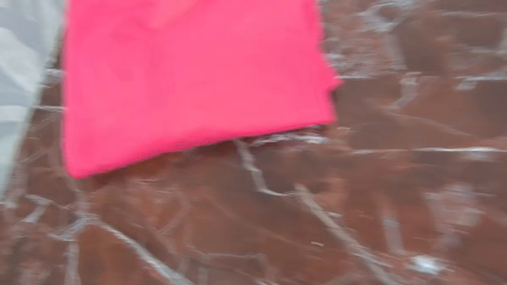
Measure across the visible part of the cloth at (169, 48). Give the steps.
Physical span ≈ 23.3 cm
Edge pixels: (64, 72), (319, 16)
Span in pixels = sqrt((319 - 64)^2 + (72 - 16)^2) = 261 px
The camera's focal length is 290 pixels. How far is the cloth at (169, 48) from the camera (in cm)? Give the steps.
Distance from the camera = focal length * physical span / span in pixels = 290 * 23.3 / 261 = 25.9 cm
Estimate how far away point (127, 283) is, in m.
0.23
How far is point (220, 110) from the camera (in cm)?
22.8
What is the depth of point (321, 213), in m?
0.21
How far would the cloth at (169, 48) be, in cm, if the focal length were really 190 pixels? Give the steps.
Distance from the camera = focal length * physical span / span in pixels = 190 * 23.3 / 261 = 17.0 cm
